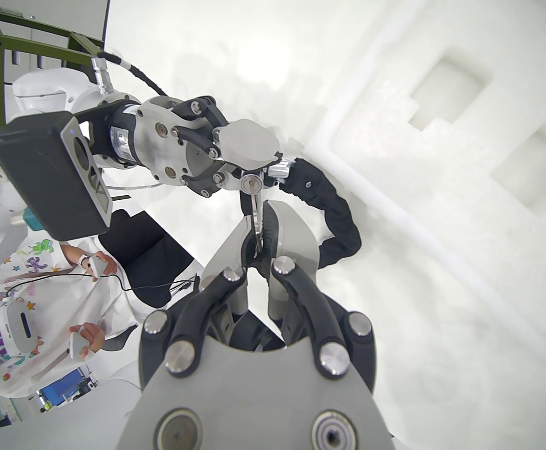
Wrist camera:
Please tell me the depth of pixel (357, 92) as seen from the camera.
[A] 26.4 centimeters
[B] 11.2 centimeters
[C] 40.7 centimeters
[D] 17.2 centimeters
[D] 17.2 centimeters

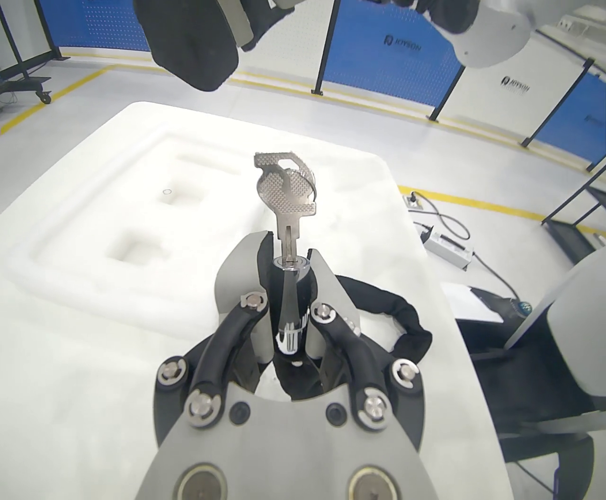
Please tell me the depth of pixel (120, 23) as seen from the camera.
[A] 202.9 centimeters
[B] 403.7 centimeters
[A] 202.9 centimeters

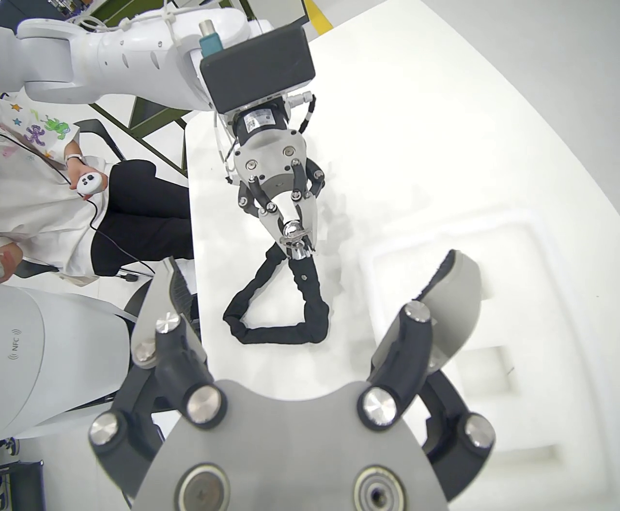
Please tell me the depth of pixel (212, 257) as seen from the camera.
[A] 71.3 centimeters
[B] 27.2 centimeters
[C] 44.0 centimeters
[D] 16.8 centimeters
[C] 44.0 centimeters

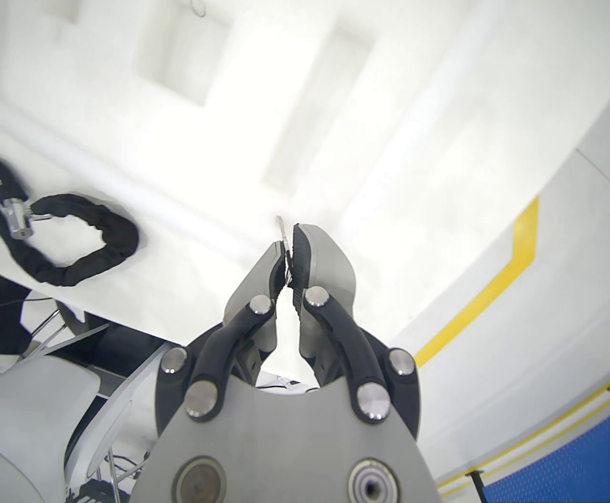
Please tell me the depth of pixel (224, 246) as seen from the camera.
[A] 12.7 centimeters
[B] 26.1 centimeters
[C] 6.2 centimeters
[B] 26.1 centimeters

